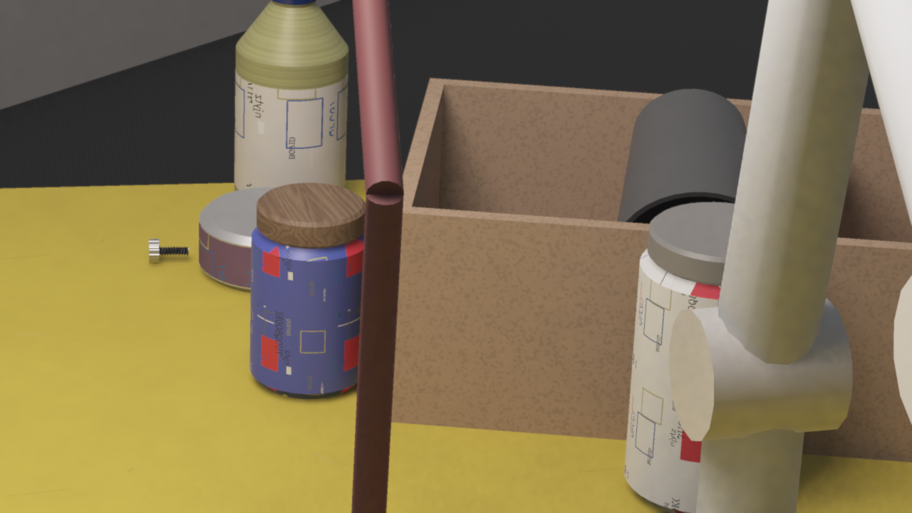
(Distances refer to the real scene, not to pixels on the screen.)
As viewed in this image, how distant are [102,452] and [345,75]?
0.357m

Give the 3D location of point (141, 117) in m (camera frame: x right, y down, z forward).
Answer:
(-0.489, -0.215, 4.449)

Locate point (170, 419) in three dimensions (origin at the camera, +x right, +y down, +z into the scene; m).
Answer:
(-0.150, 0.085, 1.502)

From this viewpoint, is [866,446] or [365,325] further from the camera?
[866,446]

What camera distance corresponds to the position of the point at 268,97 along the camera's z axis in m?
1.710

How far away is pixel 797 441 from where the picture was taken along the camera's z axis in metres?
1.263

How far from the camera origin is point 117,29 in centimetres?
460.3

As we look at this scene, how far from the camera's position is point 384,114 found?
35.68 inches

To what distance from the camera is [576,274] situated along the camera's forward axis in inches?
57.70

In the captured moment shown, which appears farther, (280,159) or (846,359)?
(280,159)

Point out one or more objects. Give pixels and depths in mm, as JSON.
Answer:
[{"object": "jar", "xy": [306, 290], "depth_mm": 1497}]

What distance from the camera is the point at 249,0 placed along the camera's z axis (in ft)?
15.827

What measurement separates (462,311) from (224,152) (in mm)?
2881

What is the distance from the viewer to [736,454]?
1257 millimetres

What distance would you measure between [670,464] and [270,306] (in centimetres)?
23.7

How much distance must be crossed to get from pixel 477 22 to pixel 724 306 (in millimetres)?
3716

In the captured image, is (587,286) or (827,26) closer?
(827,26)

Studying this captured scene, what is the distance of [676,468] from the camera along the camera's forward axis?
1.413 meters
